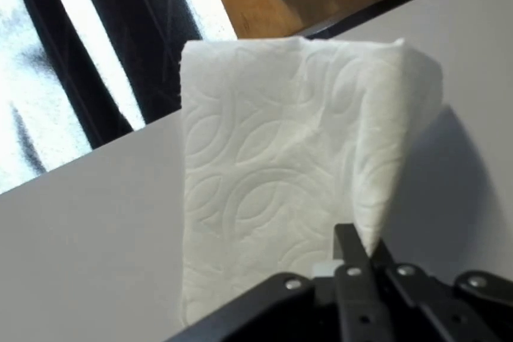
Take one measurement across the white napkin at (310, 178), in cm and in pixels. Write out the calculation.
True size: about 8.2 cm
Edge pixels: (185, 180), (397, 178)
Size in pixels = sqrt((397 - 185)^2 + (180 - 178)^2) = 212 px
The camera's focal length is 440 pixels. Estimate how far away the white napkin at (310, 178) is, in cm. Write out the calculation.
Distance from the camera = focal length * true size / size in pixels = 440 * 8.2 / 212 = 17.0 cm
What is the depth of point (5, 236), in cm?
21.9
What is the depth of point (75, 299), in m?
0.222
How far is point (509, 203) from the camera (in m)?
0.195
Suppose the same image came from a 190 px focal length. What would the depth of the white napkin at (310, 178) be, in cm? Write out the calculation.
Distance from the camera = focal length * true size / size in pixels = 190 * 8.2 / 212 = 7.3 cm
